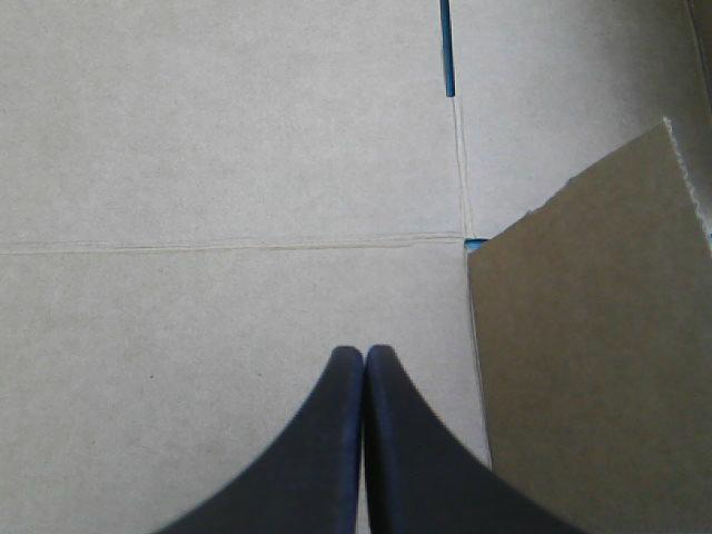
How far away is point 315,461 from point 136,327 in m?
0.147

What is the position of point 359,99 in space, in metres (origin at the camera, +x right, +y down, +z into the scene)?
(0.002, -0.059, 0.229)

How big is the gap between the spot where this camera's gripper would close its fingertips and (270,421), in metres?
0.084

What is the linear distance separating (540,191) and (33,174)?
7.89 inches

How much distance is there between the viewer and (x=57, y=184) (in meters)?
0.219

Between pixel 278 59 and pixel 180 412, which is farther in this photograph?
pixel 278 59

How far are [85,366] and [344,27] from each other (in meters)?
0.170

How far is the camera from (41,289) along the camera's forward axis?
20.7cm

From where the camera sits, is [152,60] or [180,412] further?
[152,60]

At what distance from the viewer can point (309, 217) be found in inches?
8.43

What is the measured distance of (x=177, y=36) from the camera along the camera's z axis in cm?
23.8

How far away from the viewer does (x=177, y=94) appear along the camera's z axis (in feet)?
0.755

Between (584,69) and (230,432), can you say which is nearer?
(230,432)

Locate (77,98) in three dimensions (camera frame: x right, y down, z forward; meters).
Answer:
(-0.115, -0.059, 0.229)

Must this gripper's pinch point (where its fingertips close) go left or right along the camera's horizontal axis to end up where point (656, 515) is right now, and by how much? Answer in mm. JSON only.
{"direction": "right", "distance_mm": 64}

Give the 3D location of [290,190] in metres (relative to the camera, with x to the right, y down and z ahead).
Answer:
(-0.025, -0.020, 0.217)

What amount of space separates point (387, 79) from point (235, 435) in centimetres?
15.2

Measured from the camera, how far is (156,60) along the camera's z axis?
0.235m

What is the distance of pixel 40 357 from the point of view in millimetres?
200

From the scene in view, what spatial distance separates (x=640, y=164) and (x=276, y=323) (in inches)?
5.07

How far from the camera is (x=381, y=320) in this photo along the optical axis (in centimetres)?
20.2

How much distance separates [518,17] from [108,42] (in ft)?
0.579

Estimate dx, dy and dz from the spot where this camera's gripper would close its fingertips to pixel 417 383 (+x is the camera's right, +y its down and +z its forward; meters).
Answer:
(0.021, 0.019, 0.074)

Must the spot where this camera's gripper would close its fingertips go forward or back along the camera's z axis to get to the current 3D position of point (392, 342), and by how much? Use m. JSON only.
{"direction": "forward", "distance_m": 0.078}

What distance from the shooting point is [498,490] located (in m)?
0.069
